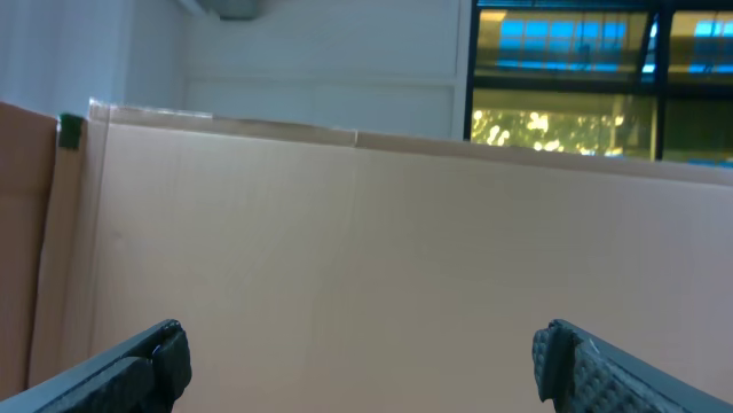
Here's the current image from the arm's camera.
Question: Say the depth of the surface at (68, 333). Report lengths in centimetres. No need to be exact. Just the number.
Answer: 66

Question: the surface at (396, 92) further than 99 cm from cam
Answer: Yes.

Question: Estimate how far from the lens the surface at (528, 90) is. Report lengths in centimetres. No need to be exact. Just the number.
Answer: 216

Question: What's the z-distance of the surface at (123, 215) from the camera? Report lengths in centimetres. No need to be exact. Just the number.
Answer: 70

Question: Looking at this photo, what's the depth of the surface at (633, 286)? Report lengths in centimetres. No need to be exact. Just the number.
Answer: 66

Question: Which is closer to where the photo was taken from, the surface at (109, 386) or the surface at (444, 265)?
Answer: surface at (109, 386)

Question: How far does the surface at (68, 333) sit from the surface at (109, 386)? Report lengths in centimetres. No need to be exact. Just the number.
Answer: 79

